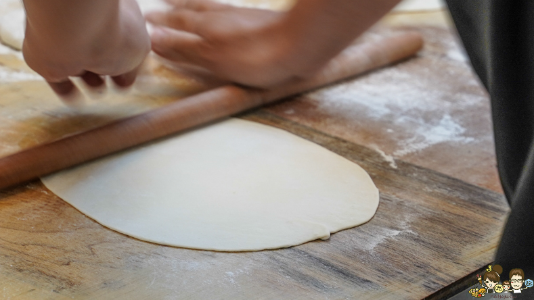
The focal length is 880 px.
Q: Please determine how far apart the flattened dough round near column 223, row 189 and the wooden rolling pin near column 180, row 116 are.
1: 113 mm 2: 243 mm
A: 1
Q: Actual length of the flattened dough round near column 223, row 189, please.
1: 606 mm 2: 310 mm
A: 2
